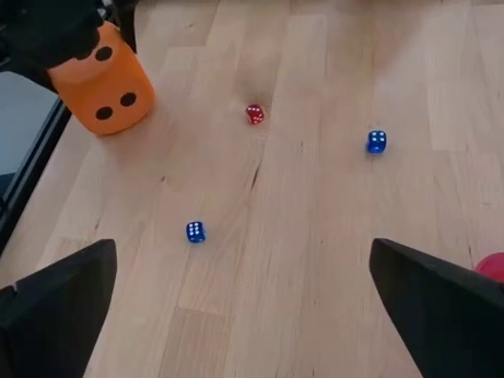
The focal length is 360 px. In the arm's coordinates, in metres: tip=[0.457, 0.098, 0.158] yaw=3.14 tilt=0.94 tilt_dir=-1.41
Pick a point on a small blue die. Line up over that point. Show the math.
Small blue die: at (196, 233)
Spot straight below the gripper: (283, 345)
Offset right in the image ≈ -0.061 m
Offset up in the image ≈ 0.087 m
Image right, in the arm's axes = (cos(yaw), sin(yaw)) = (cos(3.14), sin(3.14)) = (-1.000, 0.002)
Image up, in the arm's axes = (-sin(yaw), cos(yaw)) = (-0.002, -1.000)
Move = offset right · image right + offset up · image up = -0.061 · (-1.000, 0.002) + 0.087 · (-0.002, -1.000) = (0.061, -0.087) m
Target = tip + move = (0.457, 0.098) + (0.061, -0.087) = (0.518, 0.011) m
Distance to move = √(0.061² + (-0.087)²) = 0.106 m
Lined up before the move (within 0.02 m)? 0.106 ≥ 0.02, so no
